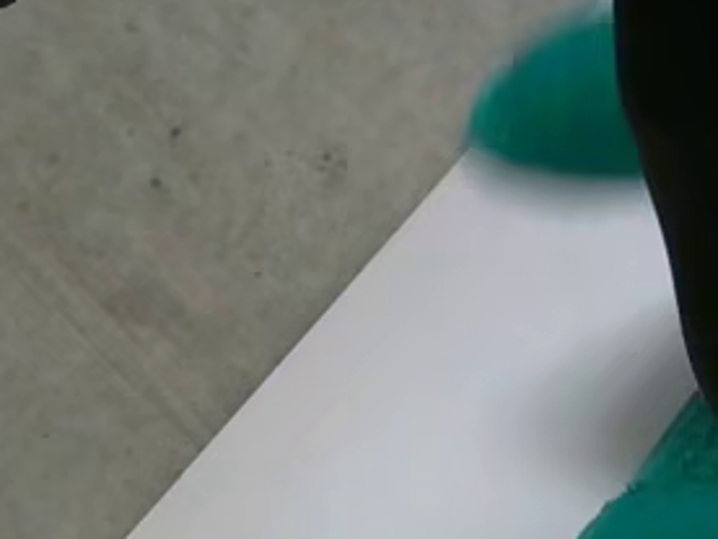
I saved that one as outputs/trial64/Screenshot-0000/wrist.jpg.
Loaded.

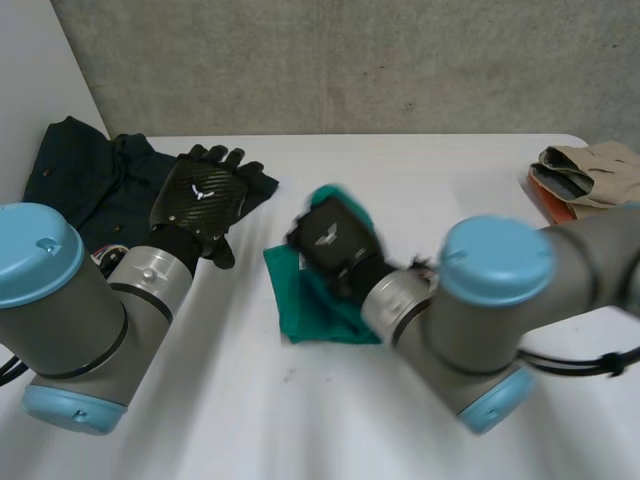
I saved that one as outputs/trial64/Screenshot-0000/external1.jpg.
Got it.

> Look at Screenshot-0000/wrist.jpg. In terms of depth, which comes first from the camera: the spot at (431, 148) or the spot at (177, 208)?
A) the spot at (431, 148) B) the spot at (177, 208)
B)
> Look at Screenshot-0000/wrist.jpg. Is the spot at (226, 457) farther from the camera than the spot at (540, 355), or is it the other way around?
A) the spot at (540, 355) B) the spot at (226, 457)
B)
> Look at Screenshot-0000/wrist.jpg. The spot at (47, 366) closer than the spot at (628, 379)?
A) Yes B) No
B)
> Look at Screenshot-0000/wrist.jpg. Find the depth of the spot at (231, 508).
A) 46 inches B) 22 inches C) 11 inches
B)
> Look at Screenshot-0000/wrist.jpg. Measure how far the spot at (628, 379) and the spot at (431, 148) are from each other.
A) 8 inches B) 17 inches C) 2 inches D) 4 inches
B)
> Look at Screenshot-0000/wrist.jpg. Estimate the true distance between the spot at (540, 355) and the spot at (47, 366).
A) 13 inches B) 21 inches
A)
